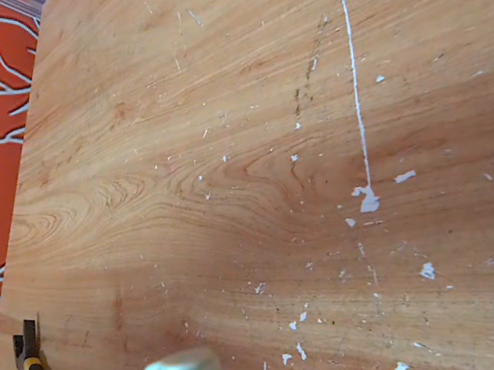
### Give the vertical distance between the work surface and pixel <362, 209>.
0.0 centimetres

